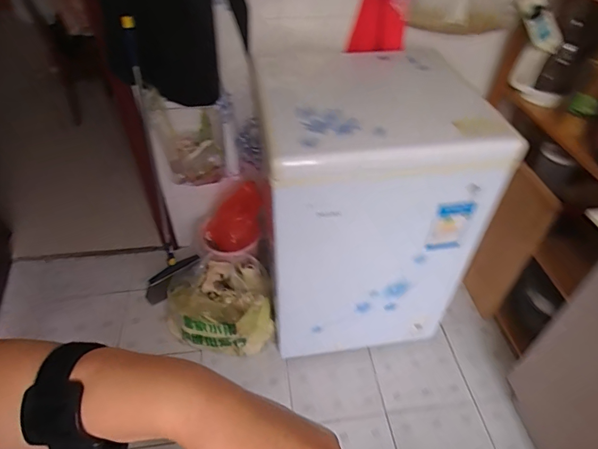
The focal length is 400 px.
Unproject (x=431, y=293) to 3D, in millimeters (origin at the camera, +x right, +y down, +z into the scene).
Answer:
(400, 210, 1223)

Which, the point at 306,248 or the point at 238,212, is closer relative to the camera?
the point at 306,248

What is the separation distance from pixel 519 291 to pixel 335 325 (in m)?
0.674

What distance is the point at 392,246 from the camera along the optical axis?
1077 millimetres

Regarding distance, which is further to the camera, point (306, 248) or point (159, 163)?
point (159, 163)

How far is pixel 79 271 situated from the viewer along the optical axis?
1827 mm

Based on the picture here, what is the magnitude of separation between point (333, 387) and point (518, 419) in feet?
1.889

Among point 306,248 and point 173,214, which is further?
point 173,214

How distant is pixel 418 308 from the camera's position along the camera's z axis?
50.36 inches

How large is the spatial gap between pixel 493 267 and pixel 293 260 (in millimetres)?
747

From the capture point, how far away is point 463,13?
1158mm

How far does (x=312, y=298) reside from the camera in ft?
3.937

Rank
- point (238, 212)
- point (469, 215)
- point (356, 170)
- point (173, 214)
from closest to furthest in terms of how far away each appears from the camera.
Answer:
1. point (356, 170)
2. point (469, 215)
3. point (238, 212)
4. point (173, 214)

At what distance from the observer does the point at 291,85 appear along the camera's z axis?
1.178 m

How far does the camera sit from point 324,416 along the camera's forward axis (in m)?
1.286

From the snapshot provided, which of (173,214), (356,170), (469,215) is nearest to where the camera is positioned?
(356,170)

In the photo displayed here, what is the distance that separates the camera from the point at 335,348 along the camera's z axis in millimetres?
1387

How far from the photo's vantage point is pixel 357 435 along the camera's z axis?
1.251m

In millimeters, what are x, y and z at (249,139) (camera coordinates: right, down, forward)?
(-176, -302, 1442)

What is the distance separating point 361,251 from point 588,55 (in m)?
0.806

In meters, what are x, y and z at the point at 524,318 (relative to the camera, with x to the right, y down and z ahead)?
(0.786, 0.327, 1.411)

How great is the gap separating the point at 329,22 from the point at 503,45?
0.533 metres

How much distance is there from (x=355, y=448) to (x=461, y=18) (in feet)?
4.296
